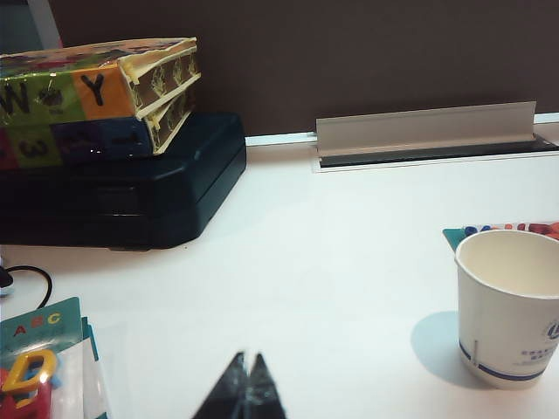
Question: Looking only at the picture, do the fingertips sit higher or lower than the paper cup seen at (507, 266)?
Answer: Lower.

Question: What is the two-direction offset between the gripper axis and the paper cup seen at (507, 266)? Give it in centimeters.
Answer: Right by 16 centimeters, then down by 9 centimeters.

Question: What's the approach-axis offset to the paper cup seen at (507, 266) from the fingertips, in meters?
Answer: 0.16 meters.

